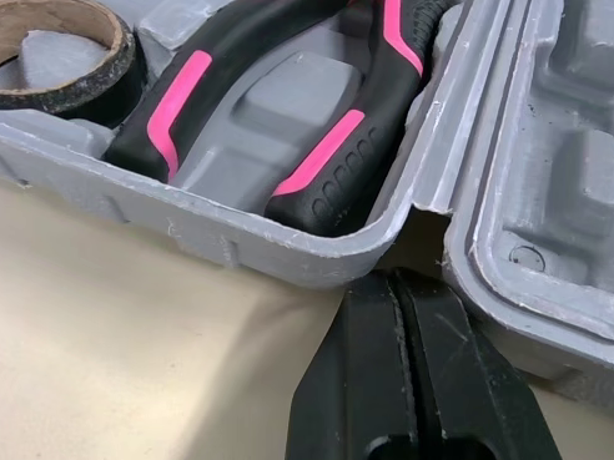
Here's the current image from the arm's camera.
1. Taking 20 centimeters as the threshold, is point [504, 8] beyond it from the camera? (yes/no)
No.
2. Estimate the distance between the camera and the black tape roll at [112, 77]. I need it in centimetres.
10.9 centimeters.
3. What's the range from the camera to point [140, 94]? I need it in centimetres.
11.8 centimeters.
